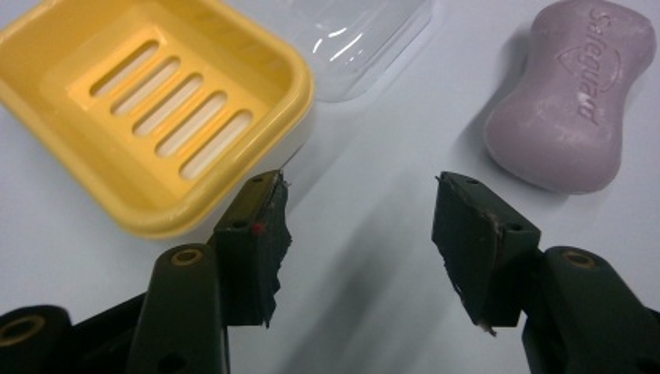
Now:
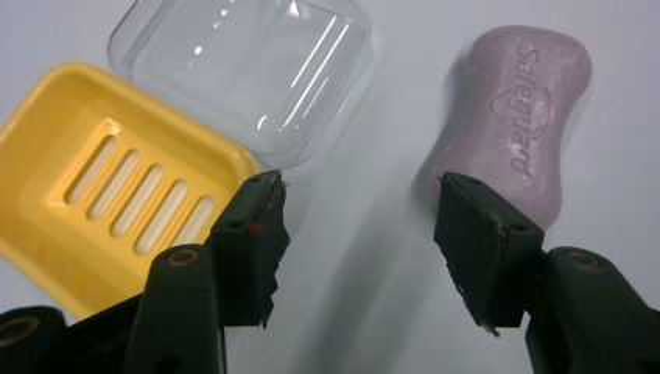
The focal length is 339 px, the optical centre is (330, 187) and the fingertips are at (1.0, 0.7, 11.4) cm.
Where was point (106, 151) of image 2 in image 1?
[146, 56]
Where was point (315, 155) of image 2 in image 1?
[363, 95]
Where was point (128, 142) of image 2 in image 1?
[171, 49]
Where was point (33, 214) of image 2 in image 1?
[54, 96]
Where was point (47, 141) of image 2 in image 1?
[88, 27]
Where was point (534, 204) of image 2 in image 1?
[598, 152]
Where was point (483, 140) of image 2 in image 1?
[549, 86]
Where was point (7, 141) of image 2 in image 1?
[48, 10]
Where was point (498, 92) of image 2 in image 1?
[568, 47]
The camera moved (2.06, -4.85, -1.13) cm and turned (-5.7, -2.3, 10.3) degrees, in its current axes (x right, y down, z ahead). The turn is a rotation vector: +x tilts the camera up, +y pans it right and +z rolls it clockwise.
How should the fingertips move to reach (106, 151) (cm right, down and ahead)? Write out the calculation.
Same point in image 1: (146, 56)
Lens distortion: small
Corrected for the turn = (146, 56) rotated by (5.7, 2.3, -10.3) degrees = (133, 54)
Parallax in y = 54 - 151 = -97 px
Pixels from centre = 54 - 187 = -133 px
Depth = (focal length * move down - pixels from centre * move ahead) / parallax = (339 * (-4.85) - (-133) * (-1.13)) / (-97) = (-1644.15 - 150.29) / (-97) = -1794.44 / (-97) = 18.5 cm
Right of the camera = (x - centre x) * depth / focal length = (106 - 330) * 18.5 / 339 = -12.2 cm
Down from the camera = (y - centre y) * depth / focal length = (151 - 187) * 18.5 / 339 = -2.0 cm
Offset = (right, down, depth) - fingertips = (-12.2, -2.0, 18.5) - (1.0, 0.7, 11.4) = (-13.2, -2.7, 7.1) cm
Would the fingertips close on that exact spot? no
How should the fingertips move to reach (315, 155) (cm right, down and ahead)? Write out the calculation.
Same point in image 1: (363, 95)
Lens distortion: small
Corrected for the turn = (363, 95) rotated by (5.7, 2.3, -10.3) degrees = (357, 51)
Parallax in y = 51 - 155 = -104 px
Pixels from centre = 51 - 187 = -136 px
Depth = (focal length * move down - pixels from centre * move ahead) / parallax = (339 * (-4.85) - (-136) * (-1.13)) / (-104) = (-1644.15 - 153.68) / (-104) = -1797.83 / (-104) = 17.3 cm
Right of the camera = (x - centre x) * depth / focal length = (315 - 330) * 17.3 / 339 = -0.8 cm
Down from the camera = (y - centre y) * depth / focal length = (155 - 187) * 17.3 / 339 = -1.6 cm
Offset = (right, down, depth) - fingertips = (-0.8, -1.6, 17.3) - (1.0, 0.7, 11.4) = (-1.8, -2.3, 5.9) cm
Would the fingertips close on that exact spot? no
